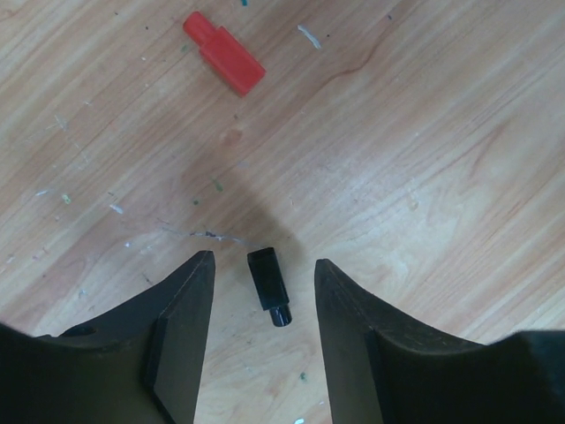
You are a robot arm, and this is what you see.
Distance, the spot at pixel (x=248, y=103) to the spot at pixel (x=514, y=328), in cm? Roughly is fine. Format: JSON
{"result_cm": 17}
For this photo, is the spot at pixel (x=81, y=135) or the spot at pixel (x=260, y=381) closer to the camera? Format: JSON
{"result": "spot at pixel (x=81, y=135)"}
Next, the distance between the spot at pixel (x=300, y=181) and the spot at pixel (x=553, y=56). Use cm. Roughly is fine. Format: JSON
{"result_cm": 12}
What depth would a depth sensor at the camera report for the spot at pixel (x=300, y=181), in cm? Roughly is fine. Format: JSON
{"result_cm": 16}
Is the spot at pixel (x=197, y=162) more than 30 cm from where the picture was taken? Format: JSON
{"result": false}
